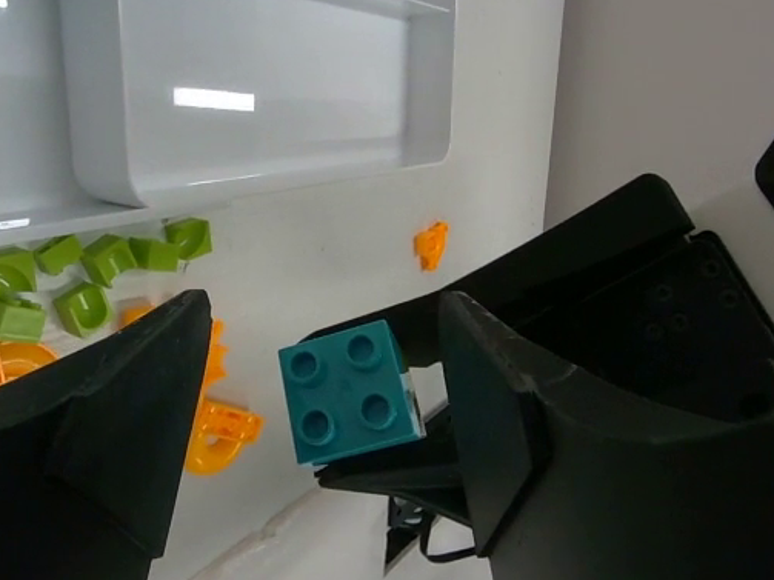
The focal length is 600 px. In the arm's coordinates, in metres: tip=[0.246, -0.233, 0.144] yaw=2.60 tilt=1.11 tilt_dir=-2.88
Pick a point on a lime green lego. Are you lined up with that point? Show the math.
Lime green lego: pixel (83, 306)
Going straight down, the gripper lands at: (48, 242)
Gap right in the picture ≈ 0.010 m
Gap up in the picture ≈ -0.028 m
Picture right, in the arm's axes = (cos(yaw), sin(yaw)) = (cos(2.60), sin(2.60)) = (-0.857, 0.516)
Picture up, in the arm's axes = (-sin(yaw), cos(yaw)) = (-0.516, -0.857)
Move = gap right * picture right + gap up * picture up = 0.010 * (-0.857, 0.516) + (-0.028) * (-0.516, -0.857) = (0.006, 0.029) m
Goal = tip + move = (0.246, -0.233) + (0.006, 0.029) = (0.252, -0.204) m
Length of the move = sqrt(0.006^2 + 0.029^2) = 0.030 m
Lined up (within 0.02 m)? 0.030 >= 0.02, so no
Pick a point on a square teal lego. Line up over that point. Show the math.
Square teal lego: pixel (346, 382)
Going straight down, the gripper lands at: (48, 242)
Gap right in the picture ≈ 0.008 m
Gap up in the picture ≈ -0.025 m
Picture right, in the arm's axes = (cos(yaw), sin(yaw)) = (cos(2.60), sin(2.60)) = (-0.857, 0.516)
Picture up, in the arm's axes = (-sin(yaw), cos(yaw)) = (-0.516, -0.857)
Move = gap right * picture right + gap up * picture up = 0.008 * (-0.857, 0.516) + (-0.025) * (-0.516, -0.857) = (0.006, 0.026) m
Goal = tip + move = (0.246, -0.233) + (0.006, 0.026) = (0.252, -0.207) m
Length of the move = sqrt(0.006^2 + 0.026^2) = 0.027 m
Already lined up (within 0.02 m)? 0.027 >= 0.02, so no
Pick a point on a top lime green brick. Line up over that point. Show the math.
Top lime green brick: pixel (190, 233)
Going straight down, the gripper lands at: (48, 242)
Gap right in the picture ≈ 0.066 m
Gap up in the picture ≈ -0.006 m
Picture right, in the arm's axes = (cos(yaw), sin(yaw)) = (cos(2.60), sin(2.60)) = (-0.857, 0.516)
Picture up, in the arm's axes = (-sin(yaw), cos(yaw)) = (-0.516, -0.857)
Move = gap right * picture right + gap up * picture up = 0.066 * (-0.857, 0.516) + (-0.006) * (-0.516, -0.857) = (-0.053, 0.039) m
Goal = tip + move = (0.246, -0.233) + (-0.053, 0.039) = (0.193, -0.194) m
Length of the move = sqrt((-0.053)^2 + 0.039^2) = 0.066 m
Already lined up (within 0.02 m)? 0.066 >= 0.02, so no
